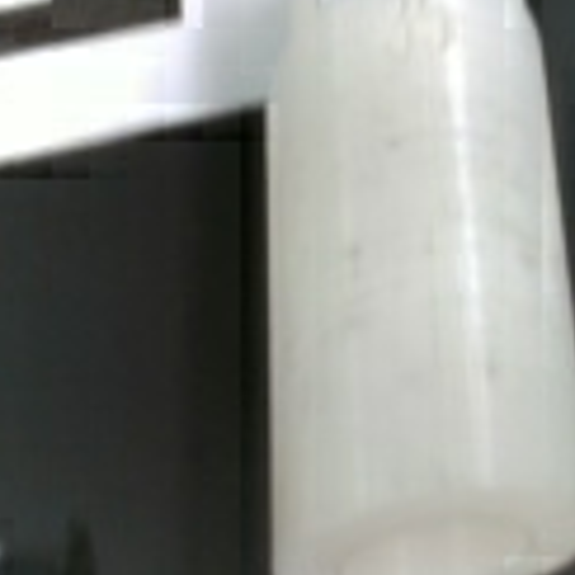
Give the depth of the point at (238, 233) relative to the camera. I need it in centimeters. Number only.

13.2

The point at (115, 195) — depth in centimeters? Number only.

13.5

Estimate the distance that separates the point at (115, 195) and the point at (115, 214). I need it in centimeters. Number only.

0.2

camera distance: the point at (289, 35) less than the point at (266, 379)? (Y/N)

Y.

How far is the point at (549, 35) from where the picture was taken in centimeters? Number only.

13.1

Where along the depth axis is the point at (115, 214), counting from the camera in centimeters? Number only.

13.5

